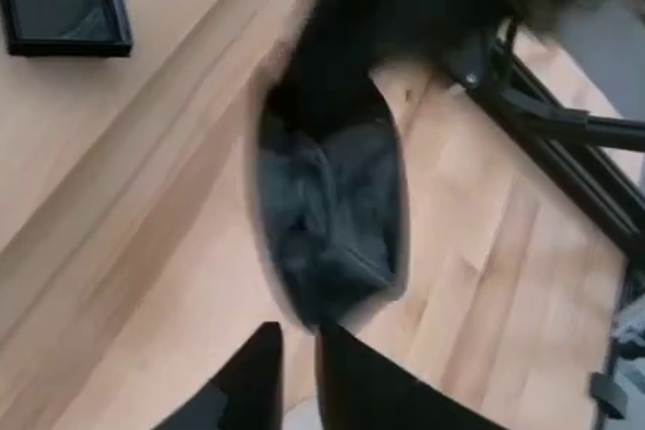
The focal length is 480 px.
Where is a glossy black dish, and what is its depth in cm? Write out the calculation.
Location: (71, 25)
Endpoints: (3, 26), (129, 26)
Size in pixels = 129 - 3 = 126 px
Real size ≈ 6.2 cm
Depth = focal length × real size / size in pixels = 480 × 6.2 / 126 = 23.6 cm
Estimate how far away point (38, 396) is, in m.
0.266
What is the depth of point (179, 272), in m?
0.316
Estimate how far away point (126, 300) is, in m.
0.297
